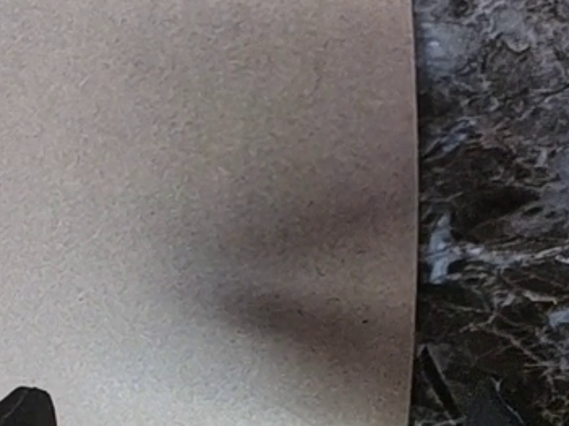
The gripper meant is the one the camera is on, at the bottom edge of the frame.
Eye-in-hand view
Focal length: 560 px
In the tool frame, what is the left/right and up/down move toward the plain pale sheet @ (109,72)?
Left: 37mm, then up: 46mm.
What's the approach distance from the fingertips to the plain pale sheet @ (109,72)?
64mm.
